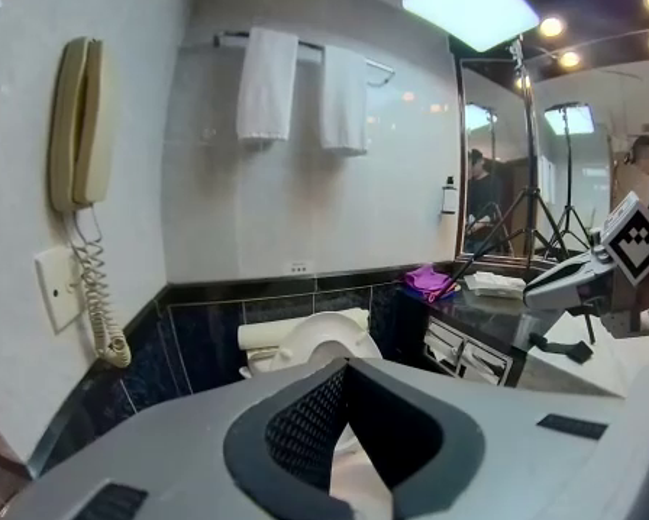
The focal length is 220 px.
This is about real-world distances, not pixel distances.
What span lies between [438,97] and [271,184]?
845 mm

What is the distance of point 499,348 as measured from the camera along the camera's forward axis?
1.514ft

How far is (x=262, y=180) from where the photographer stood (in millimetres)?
619

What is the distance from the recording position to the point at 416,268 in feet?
2.891

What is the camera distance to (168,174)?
53.0 cm

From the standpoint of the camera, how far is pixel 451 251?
0.945 m

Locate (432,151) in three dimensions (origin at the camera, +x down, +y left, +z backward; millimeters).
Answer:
(-465, -456, -800)

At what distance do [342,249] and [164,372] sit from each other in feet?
2.132

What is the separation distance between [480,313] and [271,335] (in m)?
0.674

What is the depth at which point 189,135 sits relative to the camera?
522mm

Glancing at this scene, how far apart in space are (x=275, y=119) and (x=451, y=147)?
0.796 metres

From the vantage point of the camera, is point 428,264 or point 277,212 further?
point 428,264

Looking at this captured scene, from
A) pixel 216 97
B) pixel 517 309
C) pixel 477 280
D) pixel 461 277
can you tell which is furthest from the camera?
pixel 461 277

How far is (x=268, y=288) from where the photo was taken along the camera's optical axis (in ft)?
2.278

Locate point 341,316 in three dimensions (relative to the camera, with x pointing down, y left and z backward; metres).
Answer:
(0.151, -0.043, -0.573)

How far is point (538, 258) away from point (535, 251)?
3.7cm

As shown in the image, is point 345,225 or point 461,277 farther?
point 461,277

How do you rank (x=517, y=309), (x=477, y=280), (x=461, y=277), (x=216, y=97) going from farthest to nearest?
1. (x=461, y=277)
2. (x=477, y=280)
3. (x=517, y=309)
4. (x=216, y=97)

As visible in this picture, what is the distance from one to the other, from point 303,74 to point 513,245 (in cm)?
116.2

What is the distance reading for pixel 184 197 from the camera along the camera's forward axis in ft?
1.834

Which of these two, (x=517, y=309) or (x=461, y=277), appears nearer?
(x=517, y=309)

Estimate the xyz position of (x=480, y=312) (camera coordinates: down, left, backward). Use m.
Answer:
(0.182, -0.515, -0.619)

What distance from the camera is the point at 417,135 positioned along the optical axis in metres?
0.761
